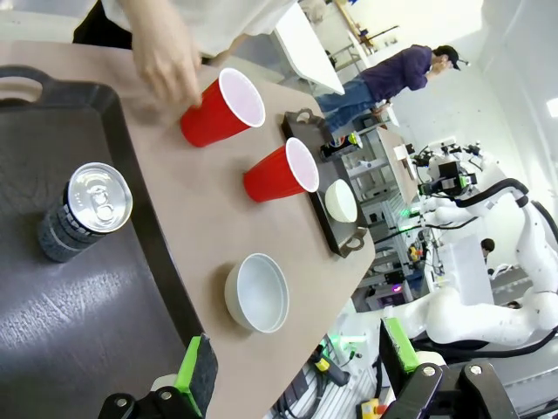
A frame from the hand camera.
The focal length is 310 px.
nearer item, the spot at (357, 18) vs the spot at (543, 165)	the spot at (543, 165)
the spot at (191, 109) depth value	0.42 m
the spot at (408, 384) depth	0.08 m
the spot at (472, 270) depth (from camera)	2.84 m
